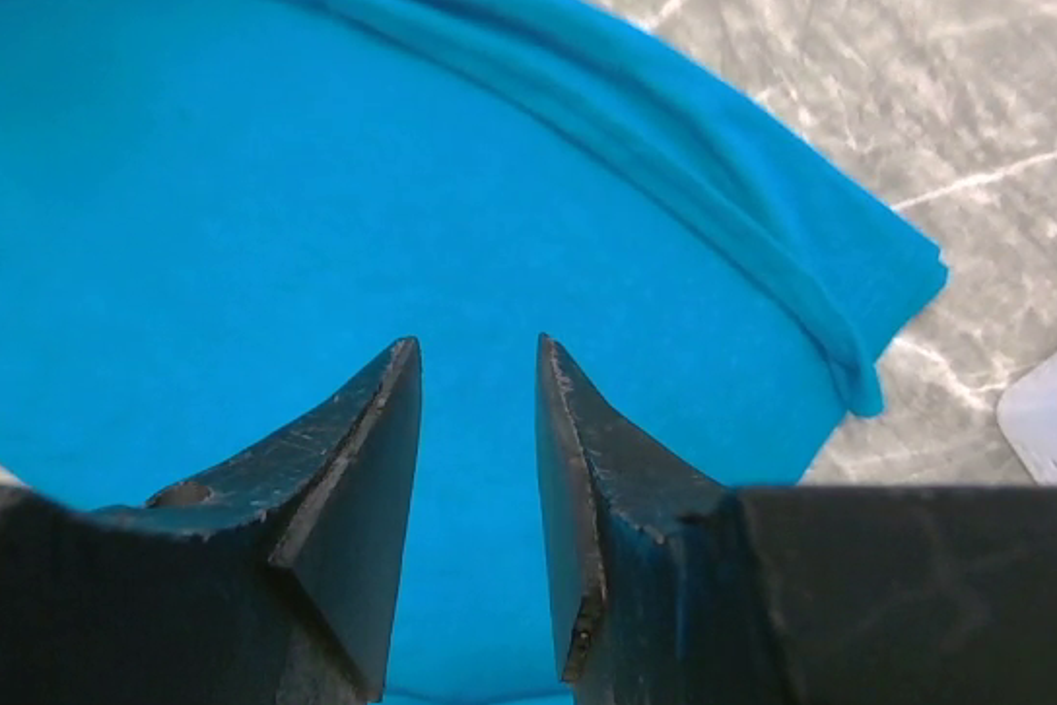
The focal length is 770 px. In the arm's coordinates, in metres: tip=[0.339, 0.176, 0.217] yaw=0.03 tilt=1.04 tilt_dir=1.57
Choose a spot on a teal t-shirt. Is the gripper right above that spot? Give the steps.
Teal t-shirt: pixel (222, 127)
Where the gripper would land: (474, 375)
Gap right in the picture: about -0.121 m
Gap up in the picture: about 0.116 m
Picture right, in the arm's axes = (cos(yaw), sin(yaw)) = (cos(0.03), sin(0.03)) = (1.000, 0.030)
Picture up, in the arm's axes = (-sin(yaw), cos(yaw)) = (-0.030, 1.000)
Move = gap right * picture right + gap up * picture up = -0.121 * (1.000, 0.030) + 0.116 * (-0.030, 1.000) = (-0.124, 0.112) m
Target = tip + move = (0.339, 0.176) + (-0.124, 0.112) = (0.215, 0.288) m
Length of the move = sqrt((-0.124)^2 + 0.112^2) = 0.167 m
Lined up (within 0.02 m)? 0.167 >= 0.02, so no
